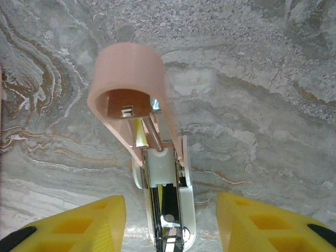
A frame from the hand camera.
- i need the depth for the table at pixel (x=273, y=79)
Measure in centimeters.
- About 11.3 cm.
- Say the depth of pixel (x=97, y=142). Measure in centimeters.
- About 12.6 cm.
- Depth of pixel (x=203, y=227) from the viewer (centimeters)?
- About 12.0 cm.
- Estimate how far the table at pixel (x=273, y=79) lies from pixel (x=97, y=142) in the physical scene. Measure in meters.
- About 0.109 m.
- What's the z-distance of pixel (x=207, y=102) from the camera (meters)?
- About 0.118 m.
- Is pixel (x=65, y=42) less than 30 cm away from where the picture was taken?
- Yep.
